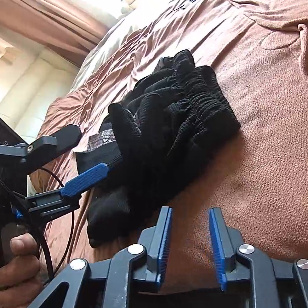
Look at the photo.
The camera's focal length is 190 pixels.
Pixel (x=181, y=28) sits 49.1 centimeters from the camera.
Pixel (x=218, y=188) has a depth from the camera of 18.1 centimeters.
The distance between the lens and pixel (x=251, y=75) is 21.4 centimeters.
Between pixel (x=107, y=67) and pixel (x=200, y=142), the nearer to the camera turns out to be pixel (x=200, y=142).
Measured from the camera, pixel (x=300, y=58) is 15.4 centimeters away.
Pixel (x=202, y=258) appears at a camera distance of 16.0 centimeters.
